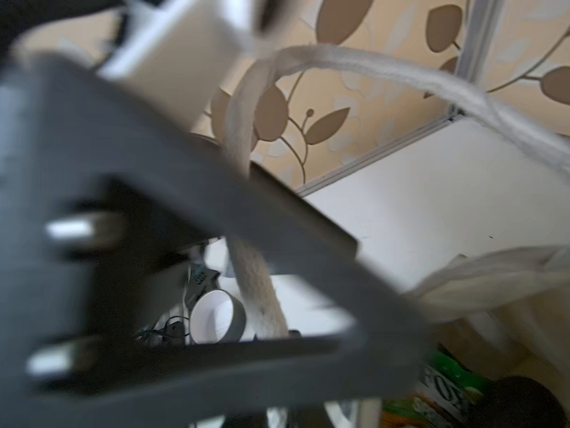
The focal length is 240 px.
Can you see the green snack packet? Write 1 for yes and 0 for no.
1

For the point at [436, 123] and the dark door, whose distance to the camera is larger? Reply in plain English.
I can't spot any dark door.

